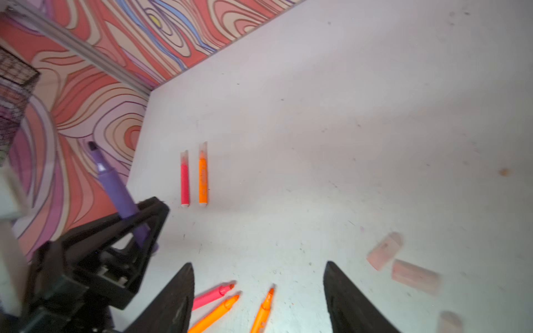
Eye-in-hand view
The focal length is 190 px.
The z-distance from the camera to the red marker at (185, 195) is forty-two centimetres.
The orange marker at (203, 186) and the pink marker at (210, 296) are nineteen centimetres apart.
